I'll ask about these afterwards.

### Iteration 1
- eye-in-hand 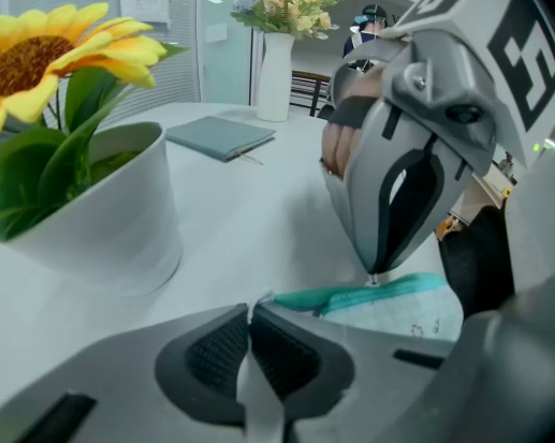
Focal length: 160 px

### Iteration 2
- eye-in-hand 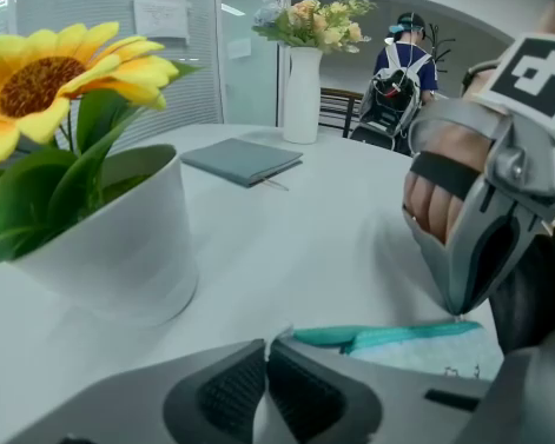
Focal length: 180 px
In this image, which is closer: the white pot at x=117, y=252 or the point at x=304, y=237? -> The white pot at x=117, y=252 is closest.
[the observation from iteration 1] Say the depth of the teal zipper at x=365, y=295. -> The camera is 99mm from the teal zipper at x=365, y=295.
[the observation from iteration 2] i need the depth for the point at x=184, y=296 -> The camera is 104mm from the point at x=184, y=296.
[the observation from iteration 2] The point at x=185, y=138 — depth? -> 543mm, roughly.
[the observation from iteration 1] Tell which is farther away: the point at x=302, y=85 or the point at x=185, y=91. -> I think the point at x=302, y=85.
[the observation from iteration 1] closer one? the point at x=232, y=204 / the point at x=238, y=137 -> The nearer one is the point at x=232, y=204.
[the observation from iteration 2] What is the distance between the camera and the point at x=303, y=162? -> Roughly 341mm.
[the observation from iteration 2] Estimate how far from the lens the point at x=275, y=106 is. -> Roughly 1874mm.
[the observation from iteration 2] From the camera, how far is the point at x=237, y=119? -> The depth is 1407mm.
